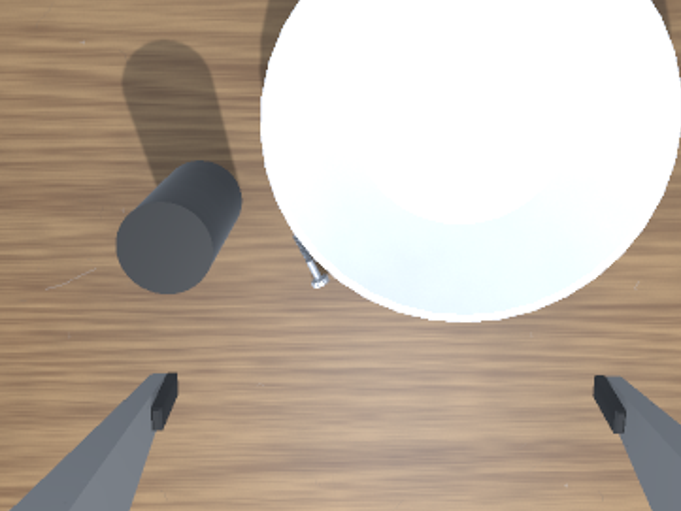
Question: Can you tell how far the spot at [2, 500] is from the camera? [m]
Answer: Looks like 0.365 m.

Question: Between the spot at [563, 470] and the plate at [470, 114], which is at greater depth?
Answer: The spot at [563, 470].

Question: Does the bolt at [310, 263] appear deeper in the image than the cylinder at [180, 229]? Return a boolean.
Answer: True

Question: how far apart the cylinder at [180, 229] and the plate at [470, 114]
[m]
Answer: 0.117 m or so.

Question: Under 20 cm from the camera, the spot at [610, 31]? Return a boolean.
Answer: False

